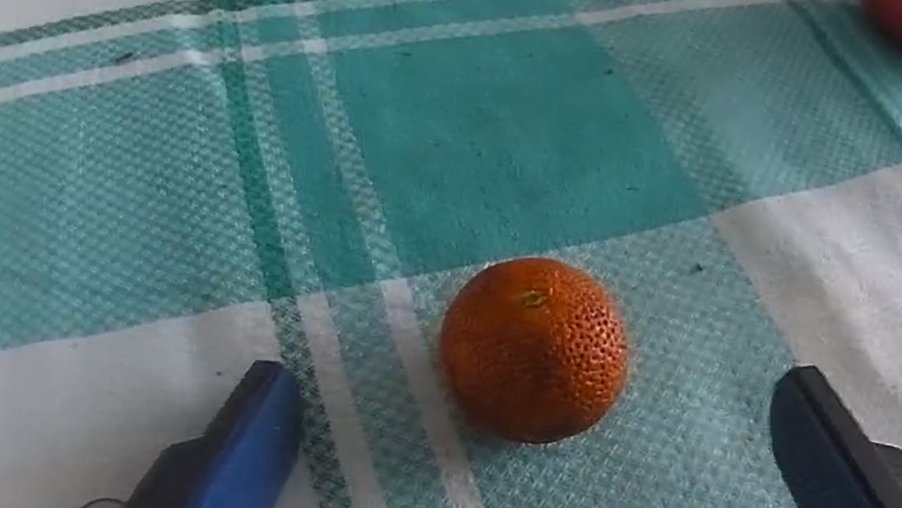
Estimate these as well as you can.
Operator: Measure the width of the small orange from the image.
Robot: Just about 3.0 centimetres.
